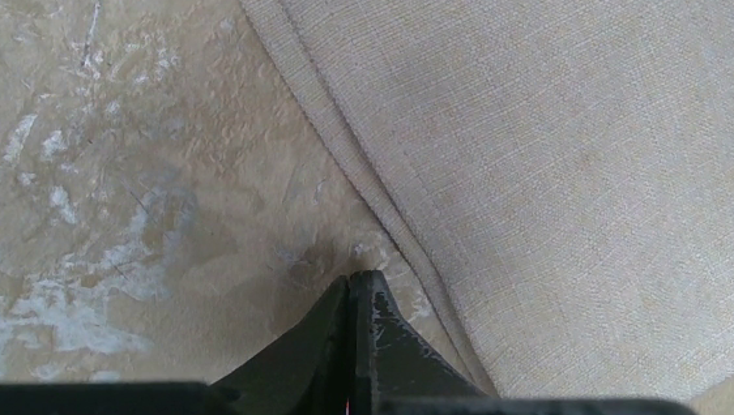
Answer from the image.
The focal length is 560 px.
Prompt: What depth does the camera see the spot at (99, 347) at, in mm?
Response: 142 millimeters

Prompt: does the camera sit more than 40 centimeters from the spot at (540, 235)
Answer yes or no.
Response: no

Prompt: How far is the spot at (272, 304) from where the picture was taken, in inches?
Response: 5.9 inches

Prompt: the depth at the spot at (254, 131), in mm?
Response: 137 millimeters

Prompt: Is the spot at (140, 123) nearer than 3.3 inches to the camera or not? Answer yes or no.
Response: no

